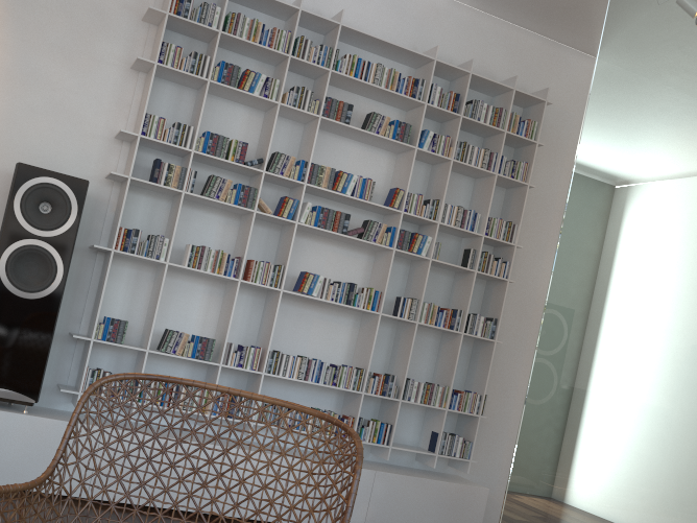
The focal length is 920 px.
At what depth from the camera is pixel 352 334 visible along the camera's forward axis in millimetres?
4719

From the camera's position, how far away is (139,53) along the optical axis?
4.37 metres

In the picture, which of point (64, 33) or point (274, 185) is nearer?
point (64, 33)

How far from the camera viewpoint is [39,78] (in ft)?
13.8

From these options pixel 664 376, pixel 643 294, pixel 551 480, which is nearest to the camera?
pixel 664 376

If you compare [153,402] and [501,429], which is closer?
[153,402]

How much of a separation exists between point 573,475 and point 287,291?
7.60 ft

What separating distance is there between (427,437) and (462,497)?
38 cm

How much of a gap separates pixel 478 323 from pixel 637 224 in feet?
8.24

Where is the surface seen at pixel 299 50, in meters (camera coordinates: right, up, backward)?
(-0.22, 0.98, -4.42)

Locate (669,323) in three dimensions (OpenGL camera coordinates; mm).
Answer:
(731, -139, -2059)

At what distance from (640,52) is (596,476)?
1.11 meters

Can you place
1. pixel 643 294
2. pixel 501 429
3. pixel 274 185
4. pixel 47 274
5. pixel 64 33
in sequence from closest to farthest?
pixel 643 294
pixel 47 274
pixel 64 33
pixel 274 185
pixel 501 429

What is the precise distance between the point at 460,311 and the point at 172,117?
5.56ft

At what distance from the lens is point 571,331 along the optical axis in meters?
2.41

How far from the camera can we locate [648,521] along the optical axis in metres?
1.96

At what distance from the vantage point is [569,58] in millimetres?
5200

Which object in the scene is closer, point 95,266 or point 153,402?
point 153,402

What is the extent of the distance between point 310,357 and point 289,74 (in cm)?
140

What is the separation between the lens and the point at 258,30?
4.36 metres

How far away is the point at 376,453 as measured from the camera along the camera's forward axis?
15.3 feet

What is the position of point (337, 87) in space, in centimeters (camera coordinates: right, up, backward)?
(-5, 87, -470)

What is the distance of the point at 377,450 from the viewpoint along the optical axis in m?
4.67
